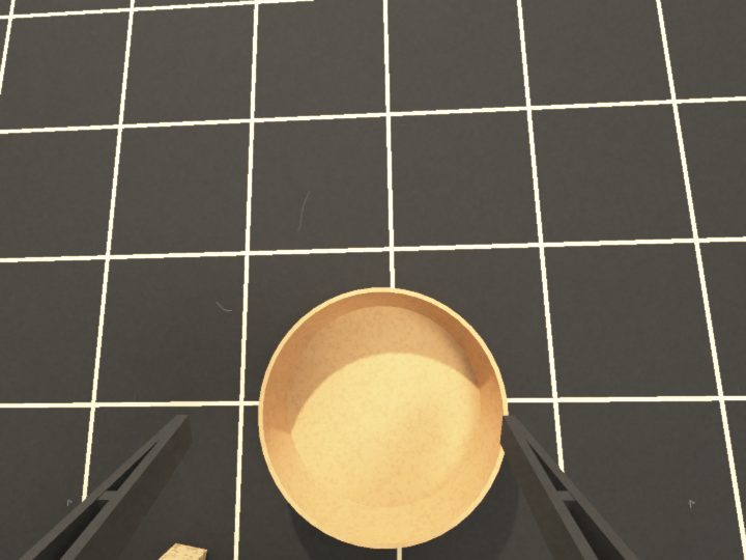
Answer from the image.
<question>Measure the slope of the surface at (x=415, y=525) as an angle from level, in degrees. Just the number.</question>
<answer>81</answer>
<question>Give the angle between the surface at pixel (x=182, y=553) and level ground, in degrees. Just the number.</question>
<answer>90</answer>
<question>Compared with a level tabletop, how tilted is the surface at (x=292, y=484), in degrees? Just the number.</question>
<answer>83</answer>
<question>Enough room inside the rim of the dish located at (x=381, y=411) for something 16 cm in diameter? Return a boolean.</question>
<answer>False</answer>
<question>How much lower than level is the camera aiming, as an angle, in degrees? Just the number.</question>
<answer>80</answer>
